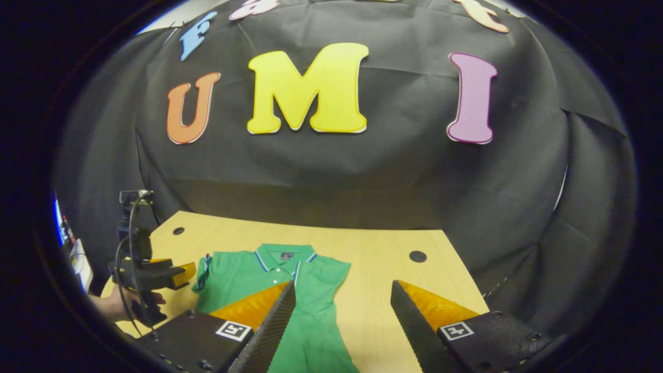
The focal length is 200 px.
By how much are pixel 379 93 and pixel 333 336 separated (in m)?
0.616

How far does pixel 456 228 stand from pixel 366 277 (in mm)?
392

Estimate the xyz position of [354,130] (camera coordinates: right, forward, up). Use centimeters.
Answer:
(5.7, 47.8, 16.2)

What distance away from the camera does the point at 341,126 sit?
0.479 m

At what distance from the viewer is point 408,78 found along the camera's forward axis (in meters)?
0.398

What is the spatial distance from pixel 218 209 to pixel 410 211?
69.3 centimetres

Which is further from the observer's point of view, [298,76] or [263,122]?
[263,122]

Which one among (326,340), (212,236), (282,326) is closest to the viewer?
(282,326)

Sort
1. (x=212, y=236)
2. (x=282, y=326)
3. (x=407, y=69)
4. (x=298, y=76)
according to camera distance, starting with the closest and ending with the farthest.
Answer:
(x=282, y=326), (x=407, y=69), (x=298, y=76), (x=212, y=236)

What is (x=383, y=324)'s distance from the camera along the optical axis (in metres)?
0.285

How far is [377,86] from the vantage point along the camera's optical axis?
0.423 m

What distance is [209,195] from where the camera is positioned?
63.0 cm

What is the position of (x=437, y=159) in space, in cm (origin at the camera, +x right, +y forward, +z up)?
(28.5, 47.1, 8.8)

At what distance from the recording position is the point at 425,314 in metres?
0.078

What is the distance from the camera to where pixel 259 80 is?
1.528 ft

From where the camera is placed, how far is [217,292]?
0.333m

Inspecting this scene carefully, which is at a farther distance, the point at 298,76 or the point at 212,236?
the point at 212,236

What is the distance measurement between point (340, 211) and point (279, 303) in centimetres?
51.0

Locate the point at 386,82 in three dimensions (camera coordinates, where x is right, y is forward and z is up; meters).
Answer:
(0.134, 0.415, 0.301)

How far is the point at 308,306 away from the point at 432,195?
484 mm

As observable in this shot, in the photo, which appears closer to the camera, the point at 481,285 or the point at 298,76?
the point at 298,76

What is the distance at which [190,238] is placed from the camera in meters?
0.535

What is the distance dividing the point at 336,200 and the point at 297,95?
0.361 m
